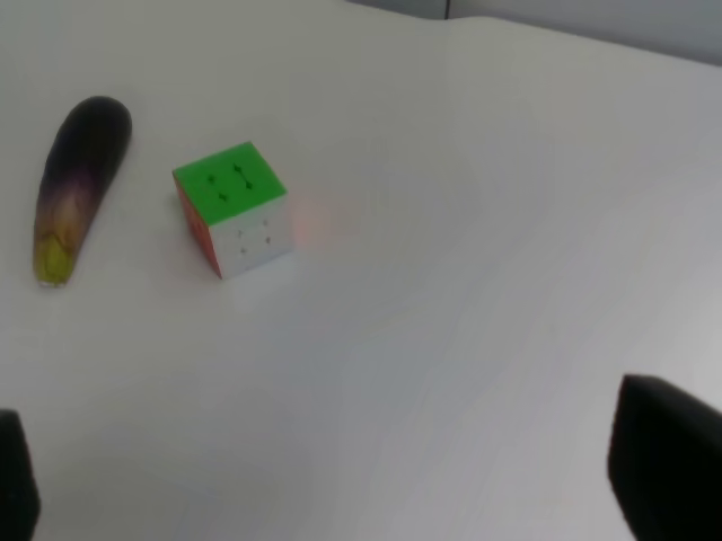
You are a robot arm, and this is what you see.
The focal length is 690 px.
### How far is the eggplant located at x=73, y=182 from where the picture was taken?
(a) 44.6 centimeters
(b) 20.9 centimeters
a

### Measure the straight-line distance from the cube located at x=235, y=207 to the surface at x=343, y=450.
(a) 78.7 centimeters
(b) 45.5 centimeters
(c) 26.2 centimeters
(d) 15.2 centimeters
d

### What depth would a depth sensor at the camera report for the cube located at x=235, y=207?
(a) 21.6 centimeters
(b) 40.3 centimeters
b

